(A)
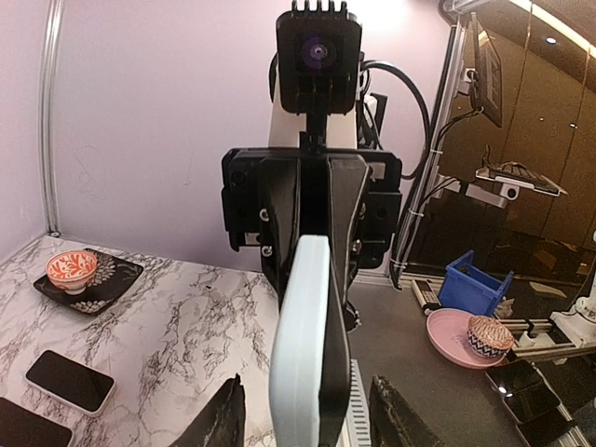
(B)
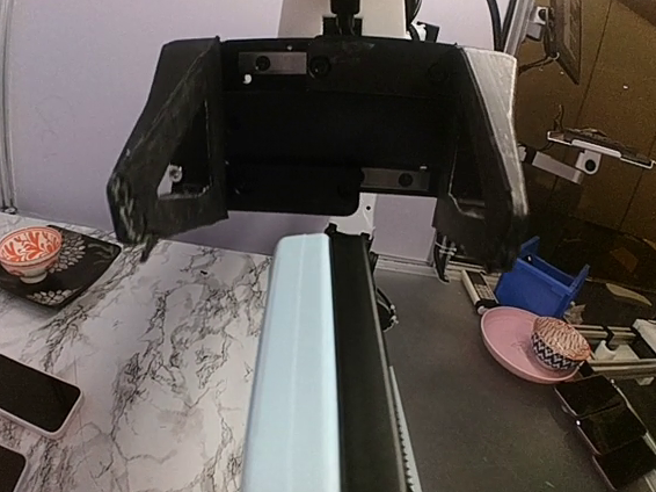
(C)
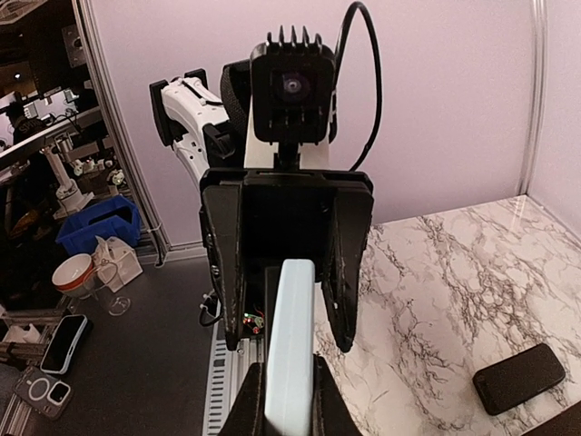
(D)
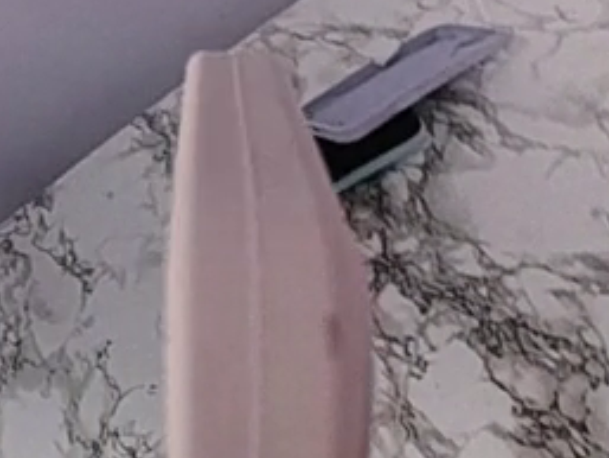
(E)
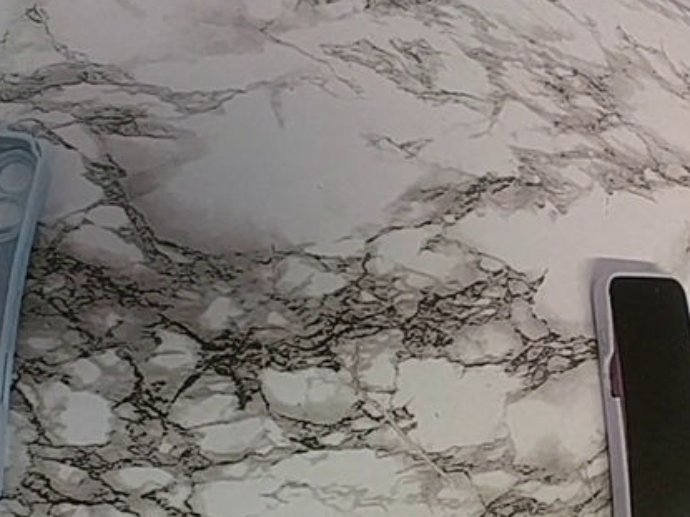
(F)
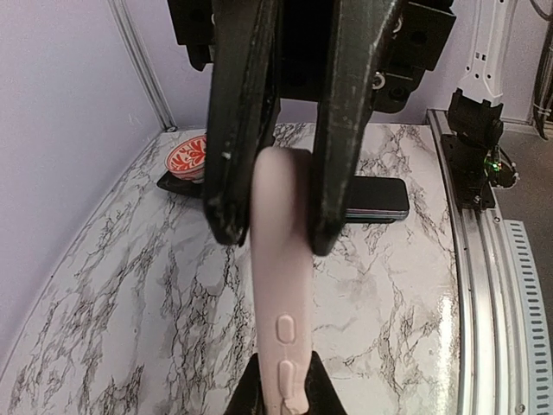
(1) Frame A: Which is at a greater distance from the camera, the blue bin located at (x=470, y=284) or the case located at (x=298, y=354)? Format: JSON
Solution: {"answer": "blue bin"}
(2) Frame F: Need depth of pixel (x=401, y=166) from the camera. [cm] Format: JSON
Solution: {"answer_cm": 48}
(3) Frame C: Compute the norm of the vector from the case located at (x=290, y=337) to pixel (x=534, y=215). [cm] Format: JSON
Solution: {"answer_cm": 83}
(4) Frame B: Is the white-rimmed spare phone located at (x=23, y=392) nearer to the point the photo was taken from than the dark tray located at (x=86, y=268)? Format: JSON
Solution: {"answer": true}
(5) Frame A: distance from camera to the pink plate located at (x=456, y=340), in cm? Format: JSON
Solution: {"answer_cm": 61}
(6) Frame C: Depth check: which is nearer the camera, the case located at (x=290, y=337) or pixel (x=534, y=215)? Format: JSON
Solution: {"answer": "case located at (x=290, y=337)"}
